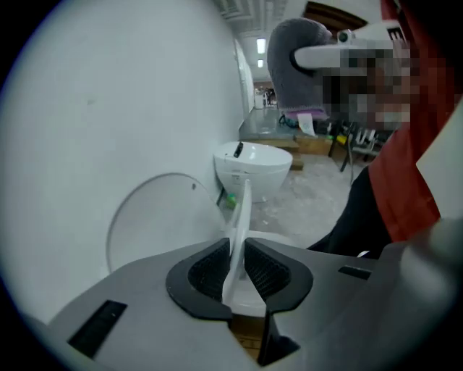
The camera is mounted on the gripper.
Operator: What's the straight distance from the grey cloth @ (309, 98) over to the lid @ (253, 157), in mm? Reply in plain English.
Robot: The vector from the grey cloth @ (309, 98) to the lid @ (253, 157) has a length of 737 mm.
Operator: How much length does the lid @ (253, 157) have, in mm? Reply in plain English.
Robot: Lengthwise, the lid @ (253, 157) comes in at around 621 mm.
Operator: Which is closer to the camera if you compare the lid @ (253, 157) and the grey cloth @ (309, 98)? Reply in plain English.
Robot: From the camera's viewpoint, the closer of the lid @ (253, 157) and the grey cloth @ (309, 98) is the grey cloth.
